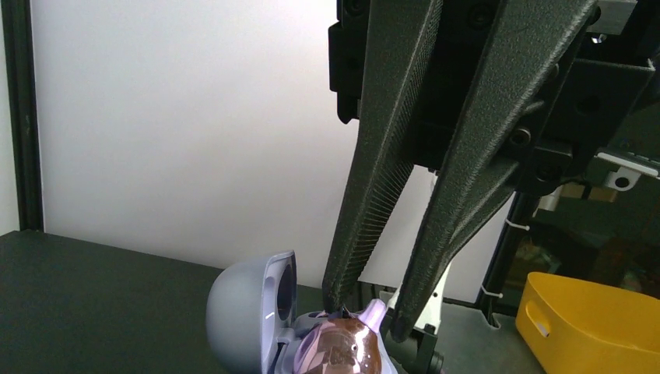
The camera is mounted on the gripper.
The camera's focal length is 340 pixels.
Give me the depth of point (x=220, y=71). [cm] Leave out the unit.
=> 65
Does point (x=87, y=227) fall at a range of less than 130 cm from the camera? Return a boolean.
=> true
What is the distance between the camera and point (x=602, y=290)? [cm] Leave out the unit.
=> 70
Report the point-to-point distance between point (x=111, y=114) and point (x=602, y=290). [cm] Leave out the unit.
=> 107
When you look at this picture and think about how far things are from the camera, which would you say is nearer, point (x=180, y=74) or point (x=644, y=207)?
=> point (x=180, y=74)
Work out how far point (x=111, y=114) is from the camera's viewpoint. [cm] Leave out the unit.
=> 68
